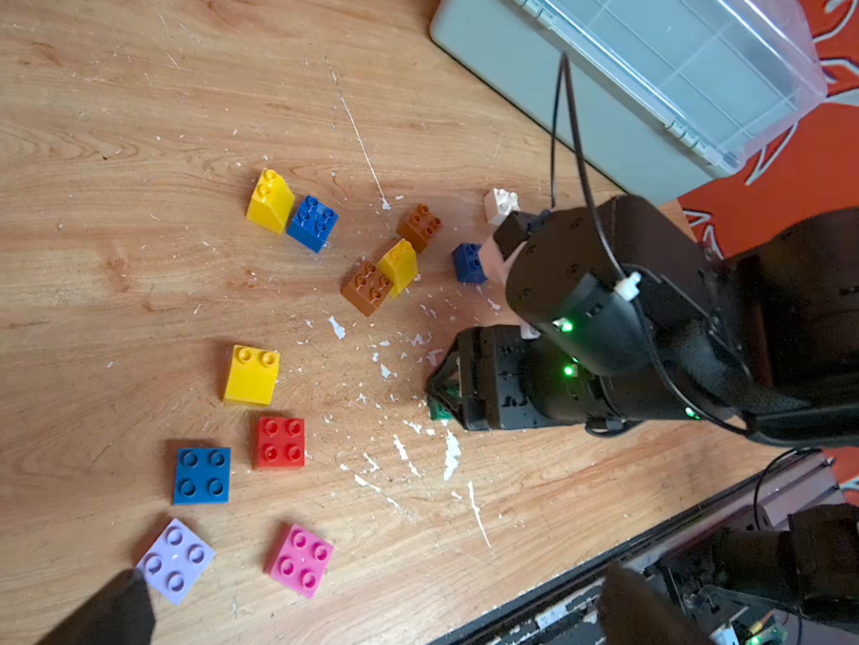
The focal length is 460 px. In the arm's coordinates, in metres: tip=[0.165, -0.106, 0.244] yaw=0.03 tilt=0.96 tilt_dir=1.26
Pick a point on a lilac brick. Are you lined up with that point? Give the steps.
Lilac brick: pixel (176, 560)
Where the gripper would land if lowered vertically: (217, 561)
Error right in the image ≈ -0.026 m
Error up in the image ≈ 0.001 m
Image right, in the arm's axes = (cos(yaw), sin(yaw)) = (cos(0.03), sin(0.03)) = (1.000, 0.030)
Image up, in the arm's axes = (-sin(yaw), cos(yaw)) = (-0.030, 1.000)
Move = error right × image right + error up × image up = -0.026 × (1.000, 0.030) + 0.001 × (-0.030, 1.000) = (-0.026, 0.000) m
New position = tip + move = (0.165, -0.106) + (-0.026, 0.000) = (0.139, -0.106) m
Distance to move = √((-0.026)² + 0.000²) = 0.026 m
Lined up (within 0.02 m)? 0.026 ≥ 0.02, so no
